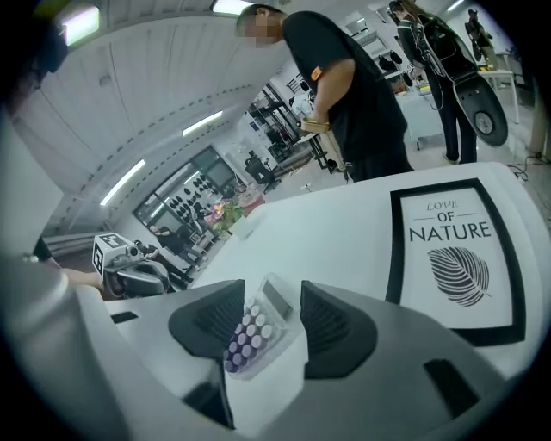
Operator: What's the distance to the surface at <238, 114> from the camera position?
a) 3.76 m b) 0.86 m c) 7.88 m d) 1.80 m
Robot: a)
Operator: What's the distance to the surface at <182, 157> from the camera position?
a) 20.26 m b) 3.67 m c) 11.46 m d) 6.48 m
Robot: b)
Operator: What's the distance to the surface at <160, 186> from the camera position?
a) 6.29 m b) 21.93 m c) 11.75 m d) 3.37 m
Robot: d)
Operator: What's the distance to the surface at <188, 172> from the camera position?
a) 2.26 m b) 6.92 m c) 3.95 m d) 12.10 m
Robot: c)
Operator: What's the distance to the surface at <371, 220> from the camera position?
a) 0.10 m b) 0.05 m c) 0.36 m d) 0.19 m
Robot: d)
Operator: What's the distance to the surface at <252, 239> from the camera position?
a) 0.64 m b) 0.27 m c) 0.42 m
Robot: c)
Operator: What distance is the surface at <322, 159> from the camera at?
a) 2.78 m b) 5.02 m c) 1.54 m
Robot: a)
